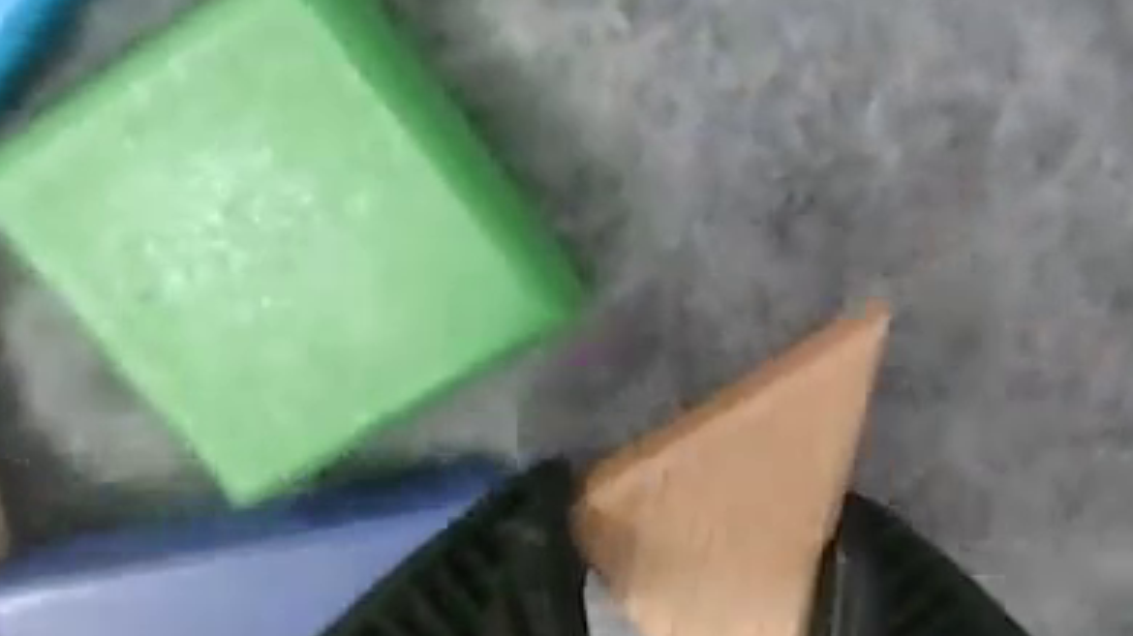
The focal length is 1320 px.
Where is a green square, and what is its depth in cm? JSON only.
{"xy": [271, 216], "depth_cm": 10.7}
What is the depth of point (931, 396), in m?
0.121
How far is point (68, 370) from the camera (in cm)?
12.1
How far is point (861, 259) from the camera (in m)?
0.116
